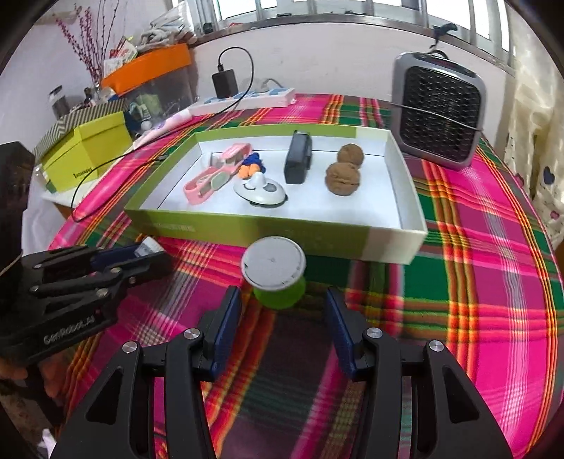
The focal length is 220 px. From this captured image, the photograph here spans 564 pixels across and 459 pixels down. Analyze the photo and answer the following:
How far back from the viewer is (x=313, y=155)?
0.748ft

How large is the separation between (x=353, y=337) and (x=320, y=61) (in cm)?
58.2

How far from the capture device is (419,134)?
188 millimetres

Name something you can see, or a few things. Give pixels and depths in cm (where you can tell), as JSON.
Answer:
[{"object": "yellow-green box", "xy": [88, 152]}, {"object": "grey fan heater", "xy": [439, 113], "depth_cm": 15.8}, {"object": "black box", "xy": [298, 161], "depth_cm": 18.1}, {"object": "white round gadget", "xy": [259, 192], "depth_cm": 16.8}]

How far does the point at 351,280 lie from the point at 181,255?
13.2 centimetres

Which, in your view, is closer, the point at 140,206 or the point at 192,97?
the point at 140,206

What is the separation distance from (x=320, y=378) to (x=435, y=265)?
0.367 ft

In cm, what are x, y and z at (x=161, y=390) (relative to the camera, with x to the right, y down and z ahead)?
(-7.6, 9.8, 9.7)

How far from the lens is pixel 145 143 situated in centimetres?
36.6

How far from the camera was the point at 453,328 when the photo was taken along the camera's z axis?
0.098 meters

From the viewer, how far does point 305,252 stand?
0.148 meters

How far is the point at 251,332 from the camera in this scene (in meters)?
0.121

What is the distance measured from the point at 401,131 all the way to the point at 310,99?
0.278 meters

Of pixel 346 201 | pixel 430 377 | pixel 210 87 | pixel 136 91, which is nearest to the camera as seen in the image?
pixel 430 377

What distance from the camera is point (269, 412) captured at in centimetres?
8.9

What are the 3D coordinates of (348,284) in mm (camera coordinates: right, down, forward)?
(43, 30, 132)

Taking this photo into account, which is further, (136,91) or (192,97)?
(192,97)

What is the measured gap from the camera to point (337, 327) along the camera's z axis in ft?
0.289
